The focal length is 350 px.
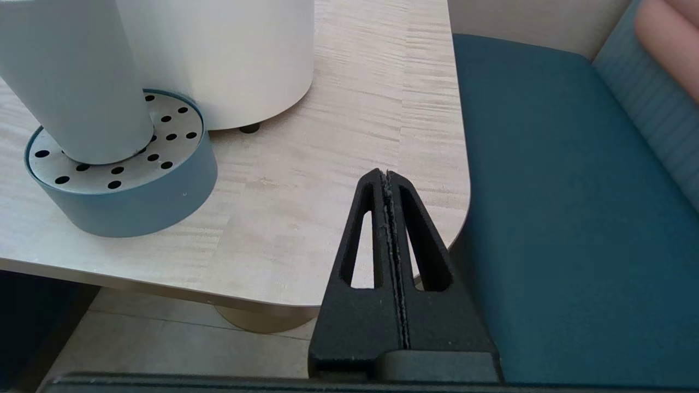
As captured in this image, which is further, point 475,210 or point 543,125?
point 543,125

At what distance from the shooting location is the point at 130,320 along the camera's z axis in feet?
3.198

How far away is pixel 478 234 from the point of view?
66.7cm

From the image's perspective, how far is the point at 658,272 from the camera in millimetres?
639

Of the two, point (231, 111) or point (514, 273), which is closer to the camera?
point (231, 111)

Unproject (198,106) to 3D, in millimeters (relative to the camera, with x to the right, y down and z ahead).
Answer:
(-133, -80, 305)

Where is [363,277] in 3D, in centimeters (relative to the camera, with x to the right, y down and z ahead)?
(0.9, 5.8, 25.8)

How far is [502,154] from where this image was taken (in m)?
0.819

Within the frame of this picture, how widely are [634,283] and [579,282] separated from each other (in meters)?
0.106

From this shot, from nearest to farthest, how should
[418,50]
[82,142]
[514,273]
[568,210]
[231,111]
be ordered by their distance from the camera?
[82,142] → [231,111] → [418,50] → [514,273] → [568,210]

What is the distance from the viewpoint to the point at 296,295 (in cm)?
24.4

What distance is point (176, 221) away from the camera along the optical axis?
27.2 cm

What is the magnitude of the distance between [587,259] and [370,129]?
1.763ft

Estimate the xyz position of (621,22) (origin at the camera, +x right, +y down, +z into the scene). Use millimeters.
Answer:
(857, -558, 1103)

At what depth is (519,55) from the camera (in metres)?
1.141

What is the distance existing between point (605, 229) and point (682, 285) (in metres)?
0.147

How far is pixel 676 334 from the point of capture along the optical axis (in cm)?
56.6

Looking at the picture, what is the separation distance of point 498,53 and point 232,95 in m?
1.096

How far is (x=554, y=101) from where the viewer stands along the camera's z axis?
981mm

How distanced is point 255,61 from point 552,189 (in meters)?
0.695

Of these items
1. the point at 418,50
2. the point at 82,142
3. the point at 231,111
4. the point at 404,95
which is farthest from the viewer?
the point at 418,50

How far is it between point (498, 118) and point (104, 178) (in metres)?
0.895
